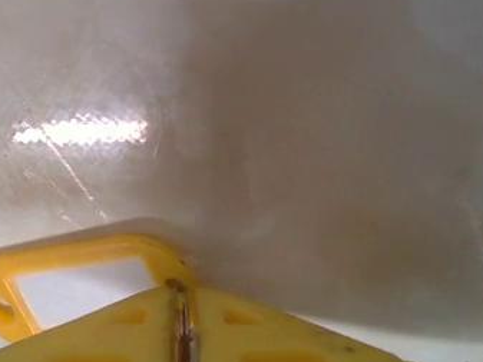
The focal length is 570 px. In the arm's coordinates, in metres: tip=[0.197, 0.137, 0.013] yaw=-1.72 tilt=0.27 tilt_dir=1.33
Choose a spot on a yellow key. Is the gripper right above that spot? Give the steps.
Yellow key: at (69, 286)
Spot straight below the gripper: (196, 288)
Gap right in the image ≈ -0.024 m
Gap up in the image ≈ -0.004 m
Image right, in the arm's axes = (cos(yaw), sin(yaw)) = (cos(-1.72), sin(-1.72)) = (-0.149, -0.989)
Image up, in the arm's axes = (-sin(yaw), cos(yaw)) = (0.989, -0.149)
Move = gap right × image right + gap up × image up = -0.024 × (-0.149, -0.989) + (-0.004) × (0.989, -0.149) = (0.000, 0.024) m
New position = tip + move = (0.197, 0.137) + (0.000, 0.024) = (0.197, 0.161) m
Length of the move = √(0.000² + 0.024²) = 0.024 m
Lined up (within 0.02 m)? 0.024 ≥ 0.02, so no
